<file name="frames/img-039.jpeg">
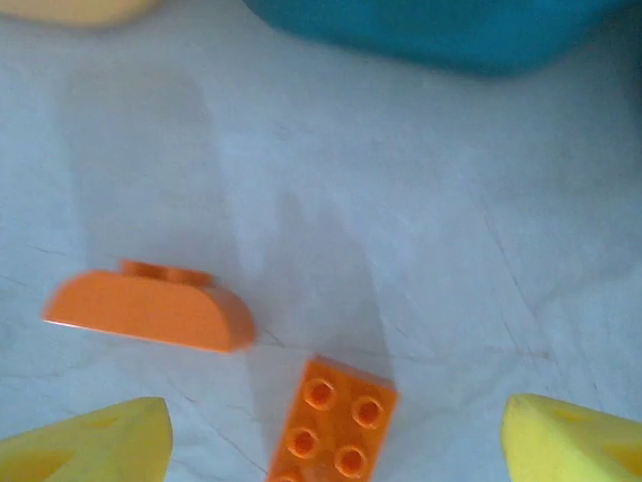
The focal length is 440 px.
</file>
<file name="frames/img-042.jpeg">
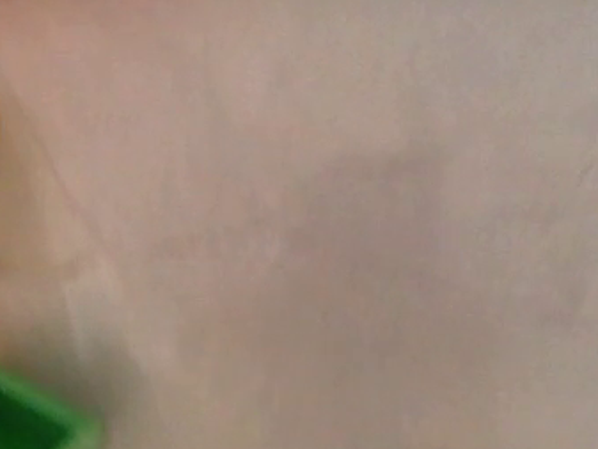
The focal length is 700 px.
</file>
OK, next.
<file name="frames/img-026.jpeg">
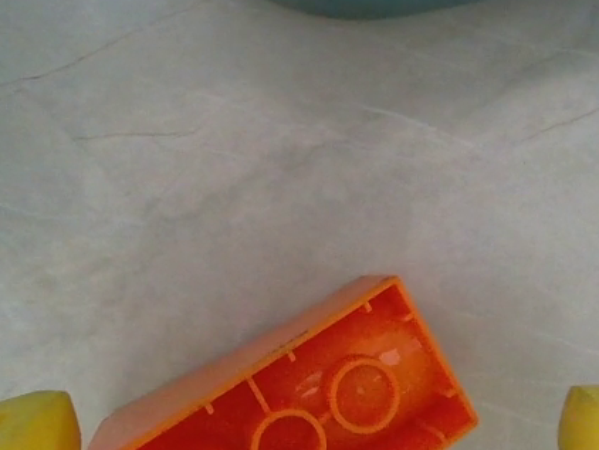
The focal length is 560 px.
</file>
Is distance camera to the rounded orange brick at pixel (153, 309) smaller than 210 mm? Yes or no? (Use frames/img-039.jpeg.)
Yes
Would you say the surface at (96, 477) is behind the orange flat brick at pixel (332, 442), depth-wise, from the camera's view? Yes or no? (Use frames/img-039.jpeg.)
No
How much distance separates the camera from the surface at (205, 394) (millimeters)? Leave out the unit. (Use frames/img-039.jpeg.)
166
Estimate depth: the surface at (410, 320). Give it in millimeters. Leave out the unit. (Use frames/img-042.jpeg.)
142
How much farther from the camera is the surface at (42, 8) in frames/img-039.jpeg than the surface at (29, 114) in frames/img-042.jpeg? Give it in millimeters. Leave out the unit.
39
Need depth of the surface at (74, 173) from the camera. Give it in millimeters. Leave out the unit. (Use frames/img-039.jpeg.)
183
